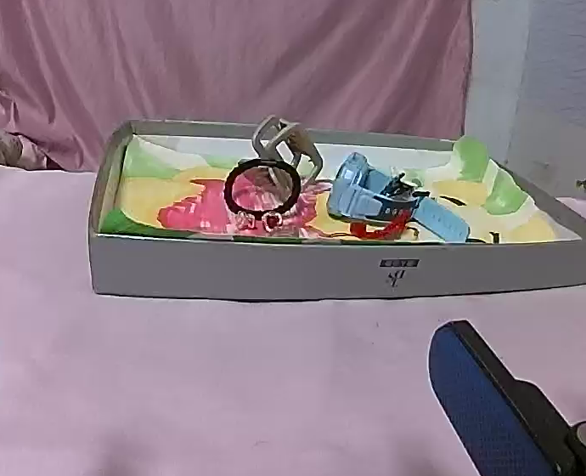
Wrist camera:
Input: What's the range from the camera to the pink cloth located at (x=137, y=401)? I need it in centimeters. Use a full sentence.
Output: Seen from the camera, the pink cloth located at (x=137, y=401) lies at a depth of 20.1 centimetres.
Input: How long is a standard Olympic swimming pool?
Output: 50 metres
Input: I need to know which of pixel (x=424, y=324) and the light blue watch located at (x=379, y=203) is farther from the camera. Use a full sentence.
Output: Of pixel (x=424, y=324) and the light blue watch located at (x=379, y=203), the camera is farther from the light blue watch located at (x=379, y=203).
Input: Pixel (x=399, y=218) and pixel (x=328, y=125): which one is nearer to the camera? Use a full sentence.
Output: Pixel (x=399, y=218) and pixel (x=328, y=125) differ in depth, and the closer of them is pixel (x=399, y=218).
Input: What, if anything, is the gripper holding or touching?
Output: Nothing that can be seen
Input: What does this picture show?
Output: A shallow grey box with a colourful lining sits on a pink surface, holding a light blue watch, a black band with small charms and a few other small items.
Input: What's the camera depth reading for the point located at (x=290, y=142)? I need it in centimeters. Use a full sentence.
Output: The camera is separated from the point located at (x=290, y=142) by 41.4 centimetres.
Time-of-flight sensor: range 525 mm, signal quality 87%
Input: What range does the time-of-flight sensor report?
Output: The time-of-flight sensor reports a range of 525 mm.
